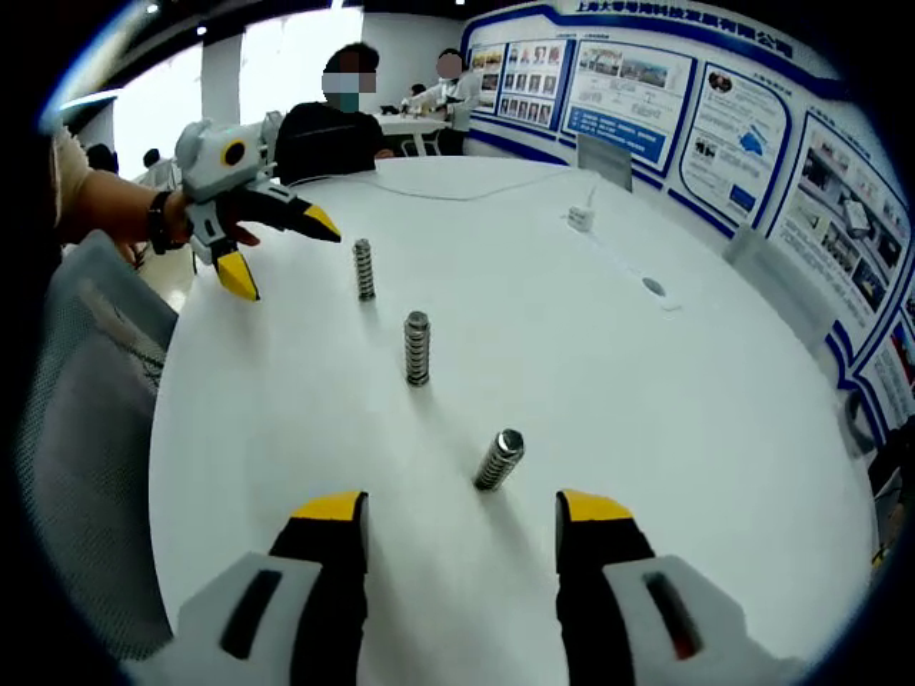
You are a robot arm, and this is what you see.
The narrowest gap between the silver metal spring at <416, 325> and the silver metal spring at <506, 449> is 0.07 metres.
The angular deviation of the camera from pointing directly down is 44 degrees.
